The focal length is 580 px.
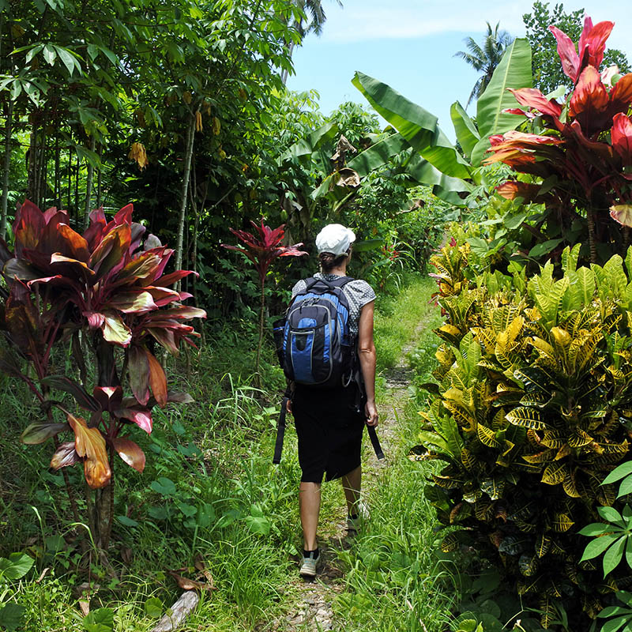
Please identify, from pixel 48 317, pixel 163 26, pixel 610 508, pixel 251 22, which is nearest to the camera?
pixel 610 508

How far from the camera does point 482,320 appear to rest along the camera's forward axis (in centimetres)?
268

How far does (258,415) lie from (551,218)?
281 centimetres

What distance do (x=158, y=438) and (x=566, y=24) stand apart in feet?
108

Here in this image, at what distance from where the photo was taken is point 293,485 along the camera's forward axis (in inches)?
152

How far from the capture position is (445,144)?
7.03 meters

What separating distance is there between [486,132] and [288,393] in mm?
4610

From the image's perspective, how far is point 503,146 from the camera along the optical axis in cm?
287

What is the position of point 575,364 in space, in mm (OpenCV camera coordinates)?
(941, 176, 2090)

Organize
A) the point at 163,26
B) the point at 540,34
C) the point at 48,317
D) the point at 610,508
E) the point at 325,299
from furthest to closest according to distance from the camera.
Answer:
the point at 540,34 → the point at 163,26 → the point at 325,299 → the point at 48,317 → the point at 610,508

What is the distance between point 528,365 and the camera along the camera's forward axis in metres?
2.25

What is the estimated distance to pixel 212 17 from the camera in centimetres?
521

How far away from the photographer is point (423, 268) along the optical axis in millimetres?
15805

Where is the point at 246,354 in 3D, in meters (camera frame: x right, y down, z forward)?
(-0.71, 0.39, 5.94)

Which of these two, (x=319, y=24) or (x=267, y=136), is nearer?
(x=267, y=136)

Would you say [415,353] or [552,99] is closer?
[552,99]

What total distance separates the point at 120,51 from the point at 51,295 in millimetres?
2648

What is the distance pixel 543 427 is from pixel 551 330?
14.3 inches

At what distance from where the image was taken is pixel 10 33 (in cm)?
368

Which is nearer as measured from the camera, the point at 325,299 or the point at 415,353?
the point at 325,299

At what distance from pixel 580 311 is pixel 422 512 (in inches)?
63.9

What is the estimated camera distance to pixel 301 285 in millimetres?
3328

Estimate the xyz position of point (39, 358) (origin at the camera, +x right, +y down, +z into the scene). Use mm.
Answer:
(-1259, 193, 2629)
